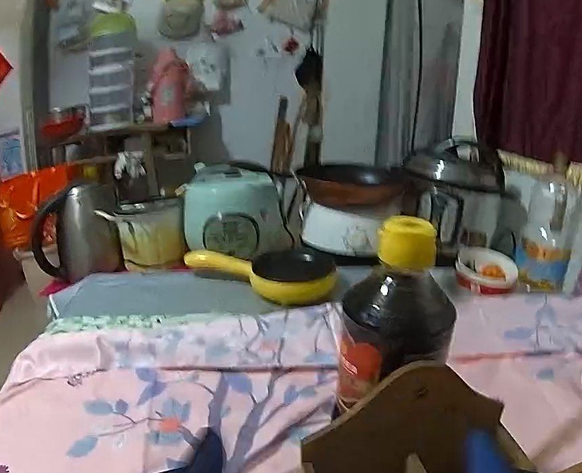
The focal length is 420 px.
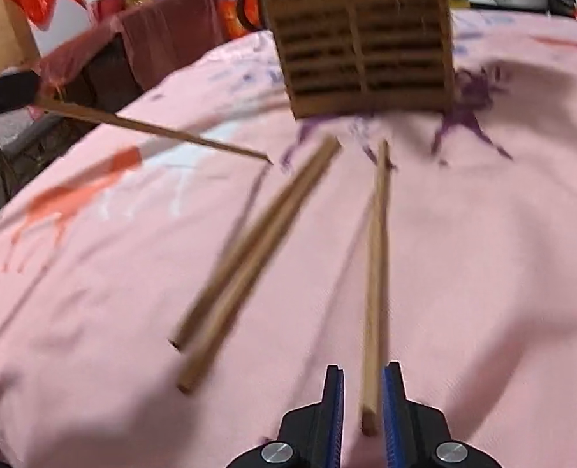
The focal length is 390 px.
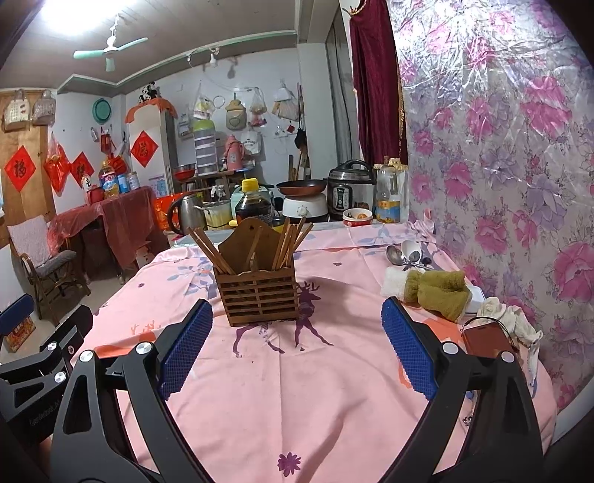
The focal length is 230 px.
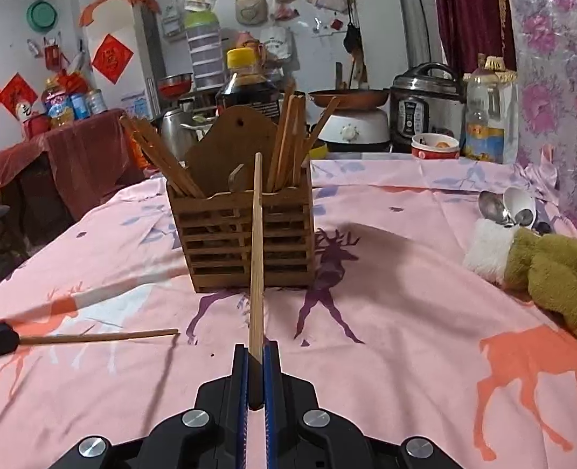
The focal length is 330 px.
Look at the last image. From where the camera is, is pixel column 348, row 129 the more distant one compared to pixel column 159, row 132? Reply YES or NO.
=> NO
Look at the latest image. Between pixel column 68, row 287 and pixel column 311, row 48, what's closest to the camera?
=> Pixel column 68, row 287
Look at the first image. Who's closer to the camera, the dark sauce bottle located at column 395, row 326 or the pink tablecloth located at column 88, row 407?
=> The dark sauce bottle
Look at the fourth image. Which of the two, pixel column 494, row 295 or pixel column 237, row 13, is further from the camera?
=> Pixel column 237, row 13
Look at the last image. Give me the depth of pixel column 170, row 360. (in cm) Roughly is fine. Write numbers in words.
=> Twenty-eight centimetres
